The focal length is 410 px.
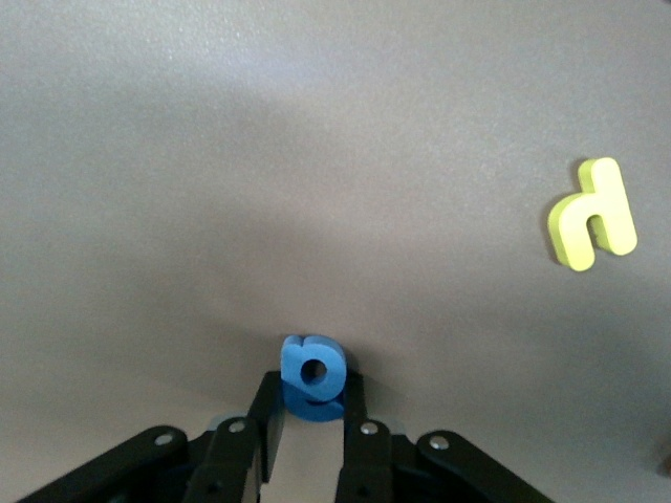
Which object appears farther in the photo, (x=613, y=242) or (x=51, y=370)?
(x=51, y=370)

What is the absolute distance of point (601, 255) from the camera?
142 mm

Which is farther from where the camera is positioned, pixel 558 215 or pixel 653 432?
pixel 653 432

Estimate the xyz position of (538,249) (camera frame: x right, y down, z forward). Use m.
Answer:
(0.070, -0.002, 0.142)

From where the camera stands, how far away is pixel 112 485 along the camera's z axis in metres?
0.092

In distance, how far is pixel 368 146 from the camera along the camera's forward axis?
13.4 cm

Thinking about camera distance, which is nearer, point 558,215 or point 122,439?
point 558,215

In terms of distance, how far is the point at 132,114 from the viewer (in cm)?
13.2

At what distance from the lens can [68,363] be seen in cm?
15.5

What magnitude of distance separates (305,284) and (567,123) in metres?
0.103

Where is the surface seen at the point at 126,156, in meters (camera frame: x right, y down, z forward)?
(-0.071, -0.033, 0.135)

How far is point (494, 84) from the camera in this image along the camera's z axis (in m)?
0.129

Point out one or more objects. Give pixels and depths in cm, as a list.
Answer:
- yellow lowercase letter (593,215): 13.5 cm

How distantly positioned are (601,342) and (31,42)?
0.721ft

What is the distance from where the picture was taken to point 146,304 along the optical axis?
14.9 centimetres

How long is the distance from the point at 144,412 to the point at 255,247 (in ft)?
0.270

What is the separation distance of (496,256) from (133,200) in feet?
0.419

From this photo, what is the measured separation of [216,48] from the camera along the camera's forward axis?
12.7 cm
